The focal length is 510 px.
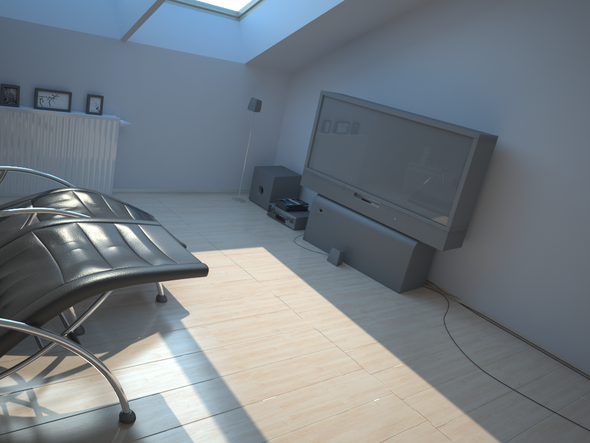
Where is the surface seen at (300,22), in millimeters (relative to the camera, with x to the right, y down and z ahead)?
(52, -1898, 4886)

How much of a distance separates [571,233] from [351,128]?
201 centimetres

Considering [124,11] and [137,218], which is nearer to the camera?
[137,218]

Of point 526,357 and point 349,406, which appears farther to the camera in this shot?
point 526,357

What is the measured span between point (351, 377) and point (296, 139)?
3593mm

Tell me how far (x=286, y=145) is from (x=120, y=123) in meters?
2.03

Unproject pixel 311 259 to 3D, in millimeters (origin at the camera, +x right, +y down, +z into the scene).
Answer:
(155, 350, 4664)

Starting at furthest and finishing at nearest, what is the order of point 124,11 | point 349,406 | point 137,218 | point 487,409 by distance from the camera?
point 124,11 > point 137,218 > point 487,409 > point 349,406

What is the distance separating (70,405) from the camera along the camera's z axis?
2.34m

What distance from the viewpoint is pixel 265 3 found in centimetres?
530

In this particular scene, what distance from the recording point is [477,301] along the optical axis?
4297mm

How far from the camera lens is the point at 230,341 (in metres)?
3.12

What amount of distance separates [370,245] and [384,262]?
8.0 inches

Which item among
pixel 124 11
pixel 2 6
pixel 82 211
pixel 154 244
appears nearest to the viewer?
pixel 154 244

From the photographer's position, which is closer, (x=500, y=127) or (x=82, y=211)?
(x=82, y=211)

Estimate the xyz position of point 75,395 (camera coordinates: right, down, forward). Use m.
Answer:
(-1.04, 0.82, 2.41)

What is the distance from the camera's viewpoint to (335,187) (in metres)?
4.83

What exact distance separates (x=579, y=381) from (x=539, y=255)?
0.93m

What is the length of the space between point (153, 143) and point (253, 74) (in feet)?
4.52

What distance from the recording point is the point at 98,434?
7.26 feet

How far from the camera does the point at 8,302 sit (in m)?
2.02

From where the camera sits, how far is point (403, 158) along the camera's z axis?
429cm

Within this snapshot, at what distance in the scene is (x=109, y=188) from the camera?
5092 mm
